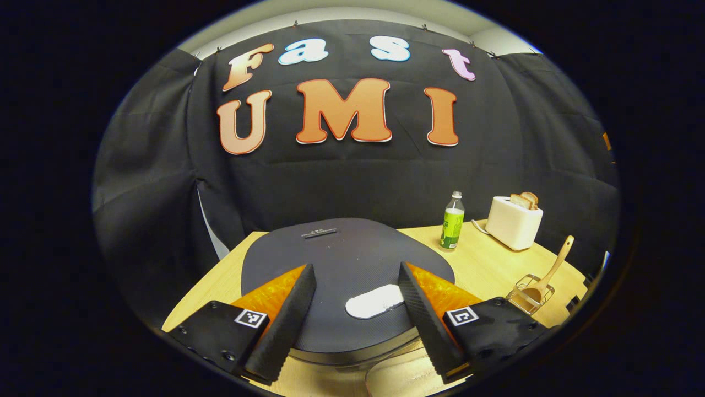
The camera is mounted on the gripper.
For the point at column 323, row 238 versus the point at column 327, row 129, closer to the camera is the point at column 323, row 238.
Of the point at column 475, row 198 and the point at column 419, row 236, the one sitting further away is the point at column 475, row 198.
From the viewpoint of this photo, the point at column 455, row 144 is 25.1 in away.
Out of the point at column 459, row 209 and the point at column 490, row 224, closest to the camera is the point at column 459, row 209.
